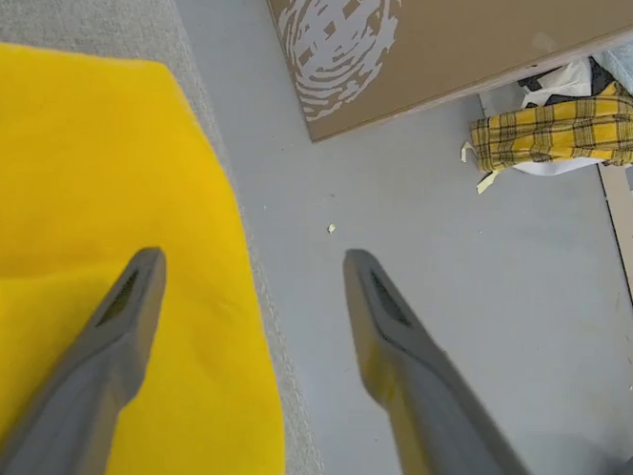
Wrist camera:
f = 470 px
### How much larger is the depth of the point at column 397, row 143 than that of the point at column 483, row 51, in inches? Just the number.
11.1

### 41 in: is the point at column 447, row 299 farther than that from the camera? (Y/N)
N

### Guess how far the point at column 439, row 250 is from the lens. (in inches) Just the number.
32.0

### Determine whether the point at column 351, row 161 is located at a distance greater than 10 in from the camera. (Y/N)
Y

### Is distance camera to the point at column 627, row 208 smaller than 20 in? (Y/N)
N

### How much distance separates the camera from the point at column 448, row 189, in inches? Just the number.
33.5

